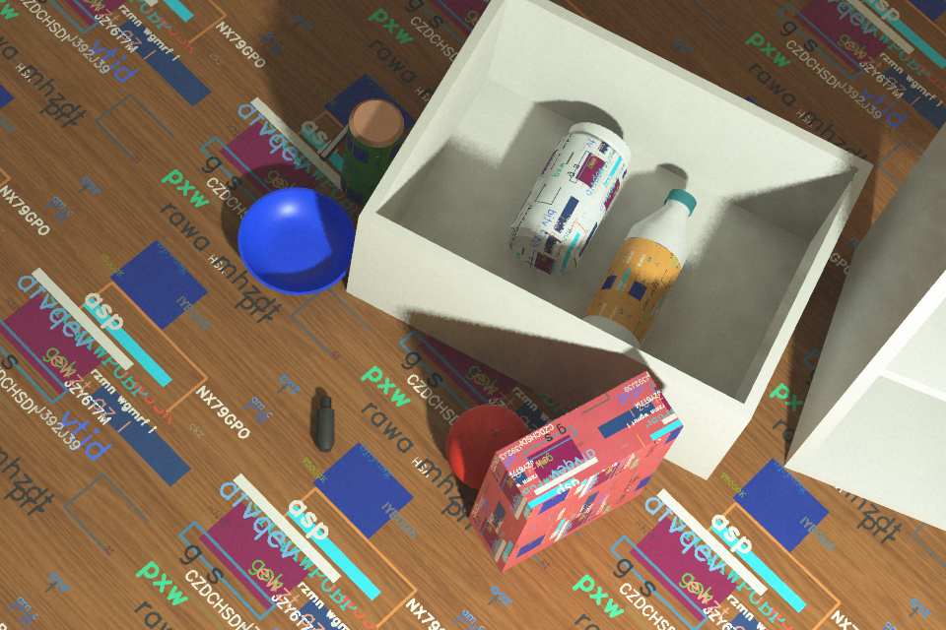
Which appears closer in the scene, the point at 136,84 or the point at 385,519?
the point at 385,519

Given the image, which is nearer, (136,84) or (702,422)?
(702,422)

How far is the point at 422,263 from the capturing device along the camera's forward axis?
6.047 ft

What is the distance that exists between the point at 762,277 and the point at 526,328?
313 mm

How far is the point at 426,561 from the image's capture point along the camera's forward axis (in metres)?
1.88

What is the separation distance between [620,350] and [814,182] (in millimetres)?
307

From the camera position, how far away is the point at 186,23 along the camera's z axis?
6.813ft

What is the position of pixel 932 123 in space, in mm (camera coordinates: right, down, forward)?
(493, -206, 2143)

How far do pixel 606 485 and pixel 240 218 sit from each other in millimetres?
476

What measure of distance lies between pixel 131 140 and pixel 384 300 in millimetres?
311

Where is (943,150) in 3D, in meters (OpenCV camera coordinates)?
(0.417, -0.146, 1.769)

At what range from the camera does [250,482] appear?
6.196 ft

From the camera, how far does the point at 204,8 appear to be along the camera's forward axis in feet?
6.84

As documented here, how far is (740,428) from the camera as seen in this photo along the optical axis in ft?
5.96

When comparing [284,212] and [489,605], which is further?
[284,212]

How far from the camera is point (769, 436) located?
197.4 centimetres

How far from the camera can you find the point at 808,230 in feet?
6.71
